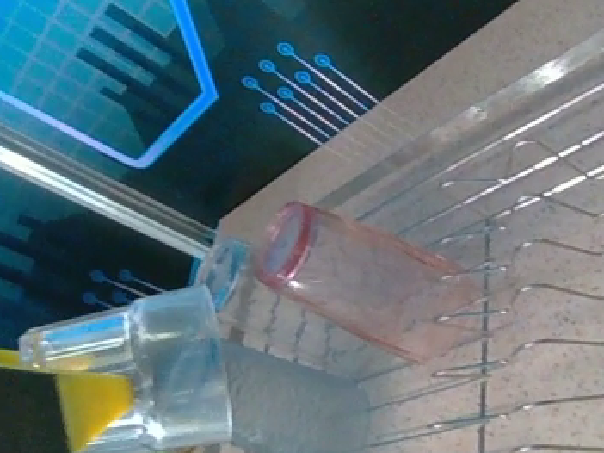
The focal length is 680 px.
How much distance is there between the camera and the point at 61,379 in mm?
306

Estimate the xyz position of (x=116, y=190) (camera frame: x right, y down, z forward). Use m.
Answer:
(-0.273, -0.052, 1.035)

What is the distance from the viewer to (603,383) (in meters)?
0.387

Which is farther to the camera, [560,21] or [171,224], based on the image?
[171,224]

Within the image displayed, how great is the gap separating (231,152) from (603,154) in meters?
0.559

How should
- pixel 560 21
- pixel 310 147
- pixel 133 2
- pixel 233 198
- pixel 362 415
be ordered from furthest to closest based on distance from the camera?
pixel 233 198 > pixel 310 147 > pixel 133 2 > pixel 560 21 > pixel 362 415

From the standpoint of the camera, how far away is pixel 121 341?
1.187 ft

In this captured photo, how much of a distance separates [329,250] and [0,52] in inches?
23.75

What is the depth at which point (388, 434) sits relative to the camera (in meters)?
0.526

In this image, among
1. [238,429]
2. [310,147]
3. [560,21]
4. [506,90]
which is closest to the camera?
[506,90]

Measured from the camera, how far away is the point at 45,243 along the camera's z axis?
0.977m

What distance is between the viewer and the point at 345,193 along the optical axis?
0.536 metres

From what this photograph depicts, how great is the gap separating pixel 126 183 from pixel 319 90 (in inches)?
14.93

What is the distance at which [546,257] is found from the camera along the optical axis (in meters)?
0.472

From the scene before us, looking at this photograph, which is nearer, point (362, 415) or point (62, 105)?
point (362, 415)

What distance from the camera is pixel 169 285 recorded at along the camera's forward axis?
1.066 meters

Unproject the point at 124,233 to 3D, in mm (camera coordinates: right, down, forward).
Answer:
(-268, 12, 1057)

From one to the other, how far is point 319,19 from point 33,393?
0.536m

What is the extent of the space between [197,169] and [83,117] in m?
0.162

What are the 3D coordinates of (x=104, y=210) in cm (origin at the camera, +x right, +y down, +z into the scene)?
(-29.2, -2.1, 103.6)

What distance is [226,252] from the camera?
523mm

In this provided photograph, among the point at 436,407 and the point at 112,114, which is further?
the point at 112,114

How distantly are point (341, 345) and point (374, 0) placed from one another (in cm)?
34.7
